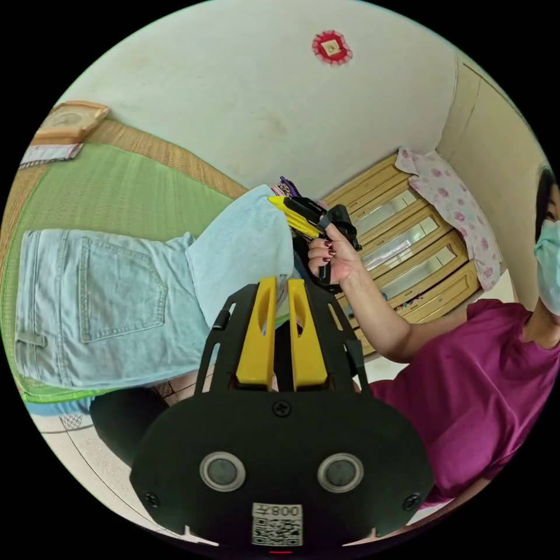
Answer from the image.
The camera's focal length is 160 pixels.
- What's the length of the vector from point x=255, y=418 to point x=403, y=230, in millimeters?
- 3170 millimeters.
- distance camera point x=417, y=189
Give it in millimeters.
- 1947 millimeters.
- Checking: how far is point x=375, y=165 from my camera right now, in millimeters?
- 2229 millimeters.
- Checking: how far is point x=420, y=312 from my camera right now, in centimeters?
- 219.1 centimeters.
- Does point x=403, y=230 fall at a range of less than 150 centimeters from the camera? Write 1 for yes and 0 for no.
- 0
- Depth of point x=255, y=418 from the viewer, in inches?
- 1.7 inches.
